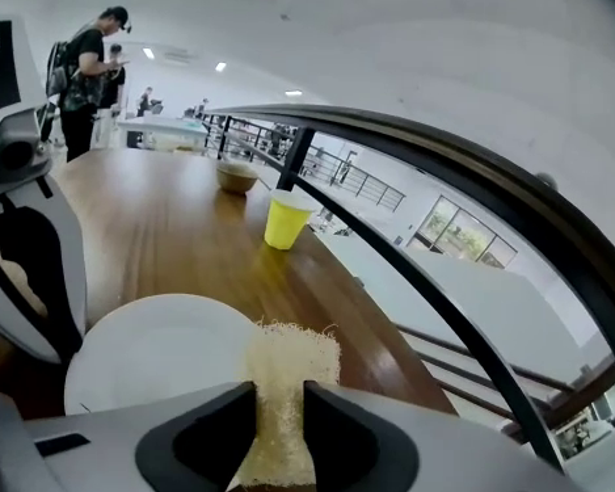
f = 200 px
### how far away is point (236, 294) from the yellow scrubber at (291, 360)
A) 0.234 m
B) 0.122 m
B

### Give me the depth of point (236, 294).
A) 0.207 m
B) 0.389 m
A

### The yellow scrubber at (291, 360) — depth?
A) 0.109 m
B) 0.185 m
A

